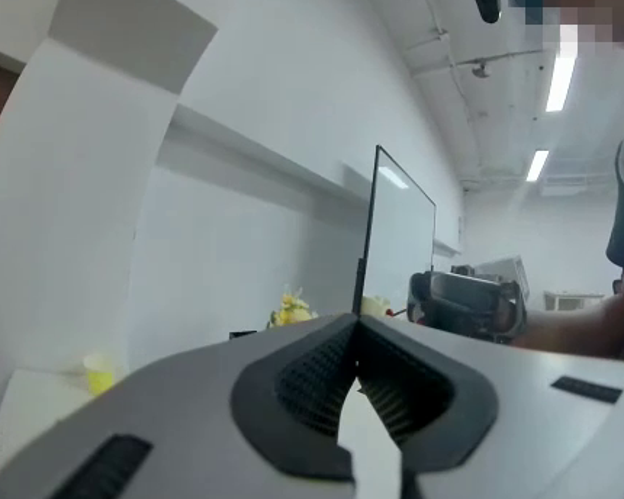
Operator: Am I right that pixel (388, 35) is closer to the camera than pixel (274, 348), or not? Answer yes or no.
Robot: no
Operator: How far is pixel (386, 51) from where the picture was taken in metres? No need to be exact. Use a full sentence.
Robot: The range from the camera to pixel (386, 51) is 1.23 metres.
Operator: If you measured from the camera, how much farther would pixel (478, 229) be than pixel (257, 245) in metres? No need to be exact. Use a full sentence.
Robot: The distance from the camera to pixel (478, 229) exceeds that to pixel (257, 245) by 3.11 metres.
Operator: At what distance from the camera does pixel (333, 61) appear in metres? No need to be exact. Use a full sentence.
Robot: Looking through the camera, pixel (333, 61) is about 0.85 metres away.
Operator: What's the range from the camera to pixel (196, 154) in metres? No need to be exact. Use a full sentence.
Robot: From the lens, pixel (196, 154) is about 0.66 metres away.
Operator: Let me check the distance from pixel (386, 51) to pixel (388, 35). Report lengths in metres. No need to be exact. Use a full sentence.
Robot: The straight-line distance between pixel (386, 51) and pixel (388, 35) is 0.23 metres.
